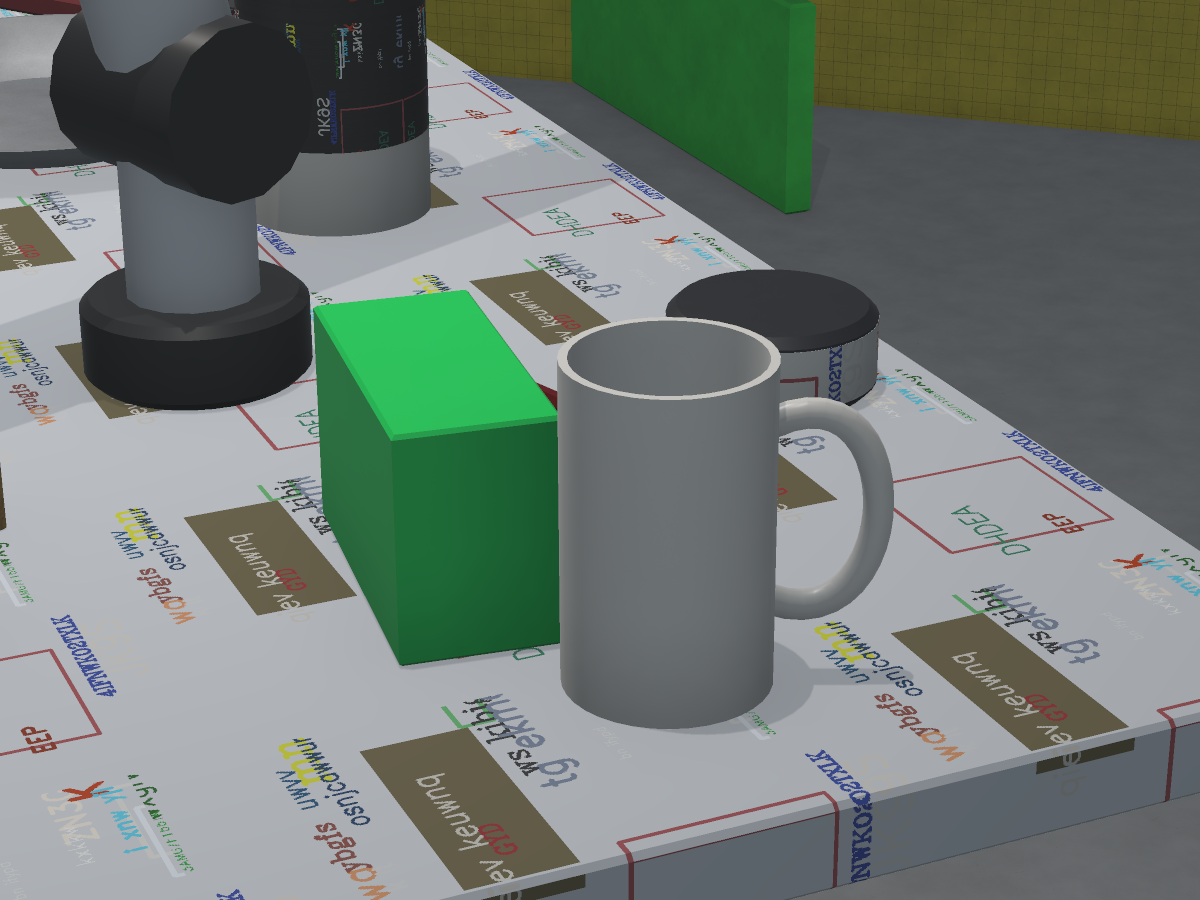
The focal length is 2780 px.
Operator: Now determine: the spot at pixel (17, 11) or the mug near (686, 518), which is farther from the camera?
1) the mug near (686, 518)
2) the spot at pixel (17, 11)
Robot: 2)
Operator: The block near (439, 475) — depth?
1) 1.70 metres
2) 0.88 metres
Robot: 2)
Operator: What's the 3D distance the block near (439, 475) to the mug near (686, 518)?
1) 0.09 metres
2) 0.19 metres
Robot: 1)
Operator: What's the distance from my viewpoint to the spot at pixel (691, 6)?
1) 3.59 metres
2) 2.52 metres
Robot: 1)
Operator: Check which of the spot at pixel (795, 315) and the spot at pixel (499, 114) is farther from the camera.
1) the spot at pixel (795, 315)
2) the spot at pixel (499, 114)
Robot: 2)
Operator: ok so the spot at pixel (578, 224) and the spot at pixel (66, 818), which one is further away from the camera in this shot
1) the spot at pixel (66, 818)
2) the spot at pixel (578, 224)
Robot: 2)
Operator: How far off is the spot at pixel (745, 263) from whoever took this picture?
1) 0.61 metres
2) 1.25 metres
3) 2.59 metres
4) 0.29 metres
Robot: 2)
